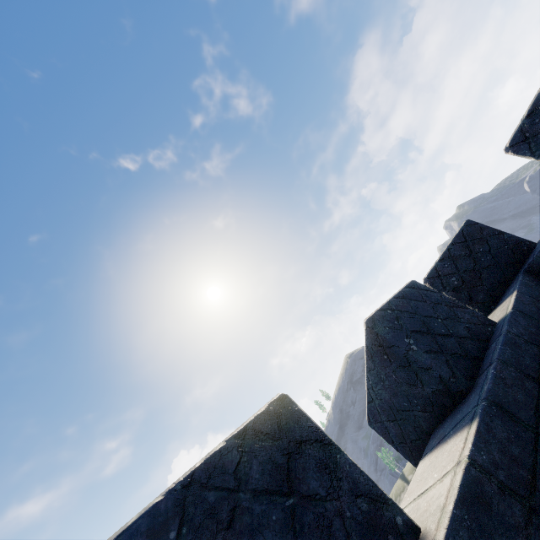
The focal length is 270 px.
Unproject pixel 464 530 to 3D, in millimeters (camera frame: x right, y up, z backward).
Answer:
(831, -1113, -1154)

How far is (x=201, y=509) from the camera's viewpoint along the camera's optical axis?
1.28m

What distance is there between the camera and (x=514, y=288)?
11.2 feet

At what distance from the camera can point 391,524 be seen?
135 cm

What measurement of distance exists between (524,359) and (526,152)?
2993 millimetres

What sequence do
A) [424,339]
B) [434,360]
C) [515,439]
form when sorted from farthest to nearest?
[424,339] > [434,360] > [515,439]

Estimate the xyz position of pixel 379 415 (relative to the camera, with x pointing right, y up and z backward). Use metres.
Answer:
(1.17, -1.56, -2.89)

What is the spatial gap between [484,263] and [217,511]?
4781 mm

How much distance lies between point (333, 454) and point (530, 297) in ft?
10.1

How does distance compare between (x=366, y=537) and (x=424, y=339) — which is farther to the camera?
(x=424, y=339)

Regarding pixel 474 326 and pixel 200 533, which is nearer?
pixel 200 533

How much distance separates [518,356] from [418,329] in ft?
2.42

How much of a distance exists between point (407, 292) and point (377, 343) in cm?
96

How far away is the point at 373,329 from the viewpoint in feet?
8.66

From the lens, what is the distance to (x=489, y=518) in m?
1.21

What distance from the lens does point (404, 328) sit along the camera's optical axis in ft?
8.74

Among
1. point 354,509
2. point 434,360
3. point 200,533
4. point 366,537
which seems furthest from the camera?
point 434,360

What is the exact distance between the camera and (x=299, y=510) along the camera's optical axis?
1.34m

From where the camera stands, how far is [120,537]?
3.80 ft

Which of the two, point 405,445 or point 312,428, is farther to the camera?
point 405,445

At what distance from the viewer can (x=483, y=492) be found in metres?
1.29

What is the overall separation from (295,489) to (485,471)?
0.97 meters

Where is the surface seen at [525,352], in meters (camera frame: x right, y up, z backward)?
(2.11, -0.68, -2.23)
